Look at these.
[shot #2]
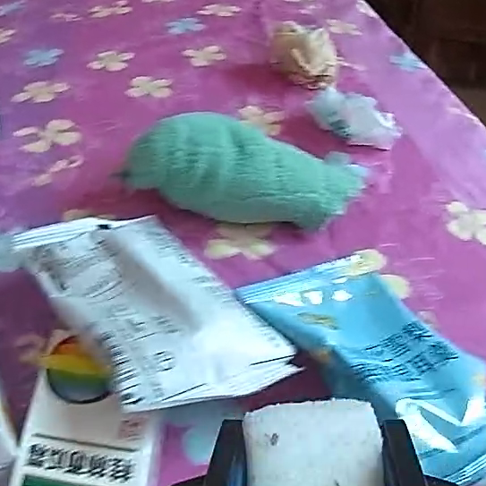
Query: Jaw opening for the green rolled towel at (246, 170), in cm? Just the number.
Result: 5.6
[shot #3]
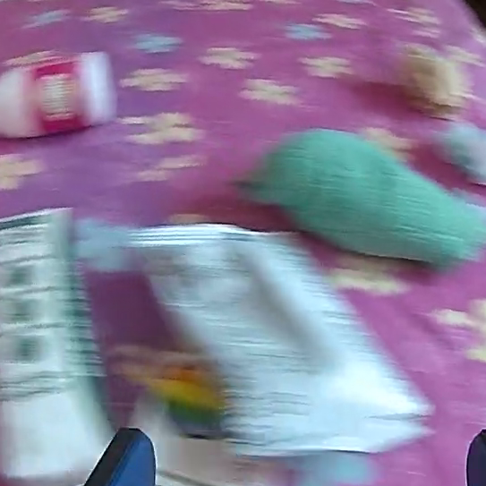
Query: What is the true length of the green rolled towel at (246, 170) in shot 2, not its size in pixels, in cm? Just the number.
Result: 12.1
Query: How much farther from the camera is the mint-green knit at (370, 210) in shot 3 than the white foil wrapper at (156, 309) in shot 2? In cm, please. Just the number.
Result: 5.9
